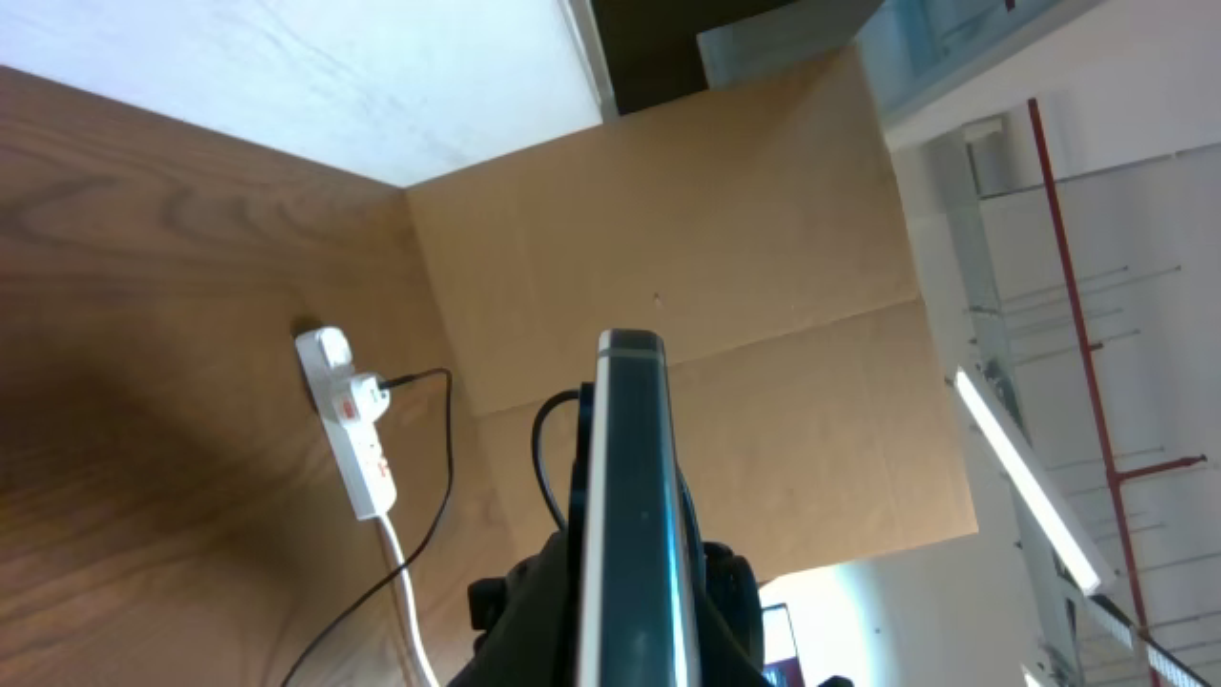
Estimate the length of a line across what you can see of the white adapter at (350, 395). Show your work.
Actual size ≈ 20.2 cm
Opposite edges: (326, 329), (390, 505)
Apparent size = √((390 − 326)² + (505 − 329)²) = 187 px
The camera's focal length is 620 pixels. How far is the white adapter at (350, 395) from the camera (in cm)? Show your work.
Distance = focal length × actual size / apparent size = 620 × 20.2 / 187 = 67.0 cm
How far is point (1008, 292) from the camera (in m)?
2.74
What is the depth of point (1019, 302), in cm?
273.8
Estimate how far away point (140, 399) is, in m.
0.43
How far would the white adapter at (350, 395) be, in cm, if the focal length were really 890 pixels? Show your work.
Distance = focal length × actual size / apparent size = 890 × 20.2 / 187 = 96.1 cm
